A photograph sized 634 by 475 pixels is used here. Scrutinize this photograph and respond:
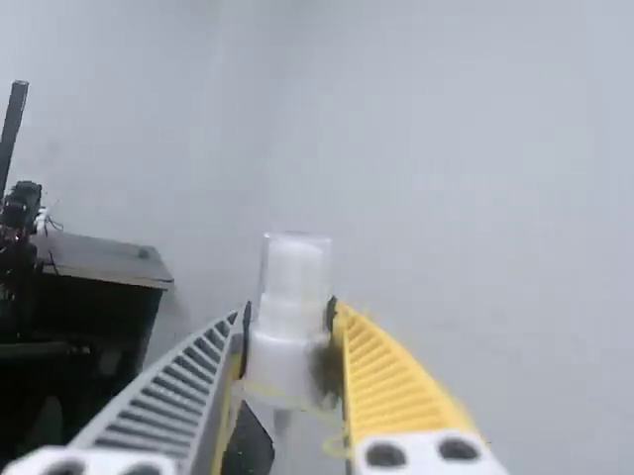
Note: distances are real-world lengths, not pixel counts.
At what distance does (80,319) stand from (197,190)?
67.6 cm

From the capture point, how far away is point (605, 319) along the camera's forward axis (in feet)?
2.176

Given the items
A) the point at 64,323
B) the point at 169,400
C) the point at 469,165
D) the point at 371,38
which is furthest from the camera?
the point at 64,323

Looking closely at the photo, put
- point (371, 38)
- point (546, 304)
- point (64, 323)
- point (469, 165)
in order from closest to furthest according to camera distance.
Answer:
point (546, 304)
point (469, 165)
point (371, 38)
point (64, 323)

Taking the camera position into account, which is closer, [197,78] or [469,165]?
[469,165]

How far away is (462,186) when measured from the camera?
0.914 metres

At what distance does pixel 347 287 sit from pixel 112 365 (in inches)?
45.95

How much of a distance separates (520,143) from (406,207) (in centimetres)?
28.4

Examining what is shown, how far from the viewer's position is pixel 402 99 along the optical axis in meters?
1.094

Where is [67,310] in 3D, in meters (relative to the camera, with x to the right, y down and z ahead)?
(-0.906, 0.299, 1.726)

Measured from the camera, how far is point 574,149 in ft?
2.427

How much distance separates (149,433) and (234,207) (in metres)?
1.654

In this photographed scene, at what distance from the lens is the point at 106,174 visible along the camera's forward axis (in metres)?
1.836

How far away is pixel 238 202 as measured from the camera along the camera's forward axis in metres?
1.699

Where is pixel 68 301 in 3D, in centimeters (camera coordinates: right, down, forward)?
(-89.9, 26.4, 171.9)

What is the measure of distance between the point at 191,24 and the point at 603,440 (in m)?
1.870

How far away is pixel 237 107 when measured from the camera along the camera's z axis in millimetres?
1828

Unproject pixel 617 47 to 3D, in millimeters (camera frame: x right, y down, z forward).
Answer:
(493, -292, 705)

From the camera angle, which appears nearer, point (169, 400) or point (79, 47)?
point (169, 400)

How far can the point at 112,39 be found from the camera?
1769 mm

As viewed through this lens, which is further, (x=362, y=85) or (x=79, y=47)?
(x=79, y=47)

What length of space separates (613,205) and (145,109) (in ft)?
5.489

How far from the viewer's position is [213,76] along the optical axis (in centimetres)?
195.0
